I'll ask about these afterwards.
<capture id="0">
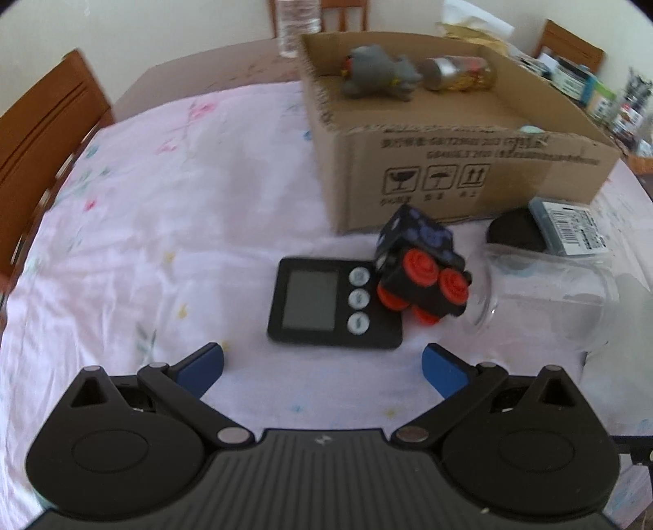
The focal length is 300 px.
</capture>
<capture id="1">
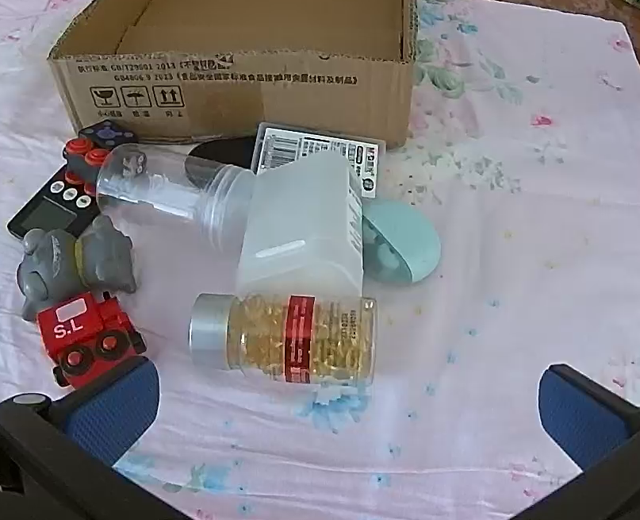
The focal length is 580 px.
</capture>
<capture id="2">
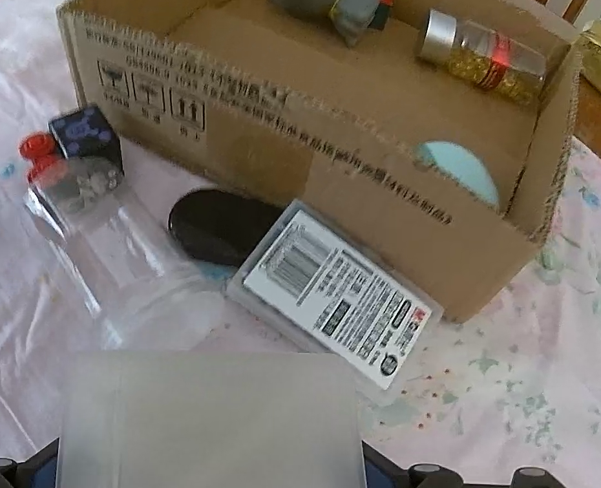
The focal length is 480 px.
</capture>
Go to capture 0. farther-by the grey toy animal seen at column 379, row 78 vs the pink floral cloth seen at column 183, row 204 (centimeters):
3
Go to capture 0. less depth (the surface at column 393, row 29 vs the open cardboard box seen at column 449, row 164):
open cardboard box seen at column 449, row 164
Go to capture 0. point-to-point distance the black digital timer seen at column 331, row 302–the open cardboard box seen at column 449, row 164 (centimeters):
10
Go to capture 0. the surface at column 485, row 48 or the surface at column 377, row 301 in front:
surface at column 377, row 301
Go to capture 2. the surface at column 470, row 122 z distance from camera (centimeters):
31
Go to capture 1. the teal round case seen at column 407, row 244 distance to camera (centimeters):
34
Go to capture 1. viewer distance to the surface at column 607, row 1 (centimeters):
56
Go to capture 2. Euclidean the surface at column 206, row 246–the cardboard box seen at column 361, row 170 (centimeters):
8
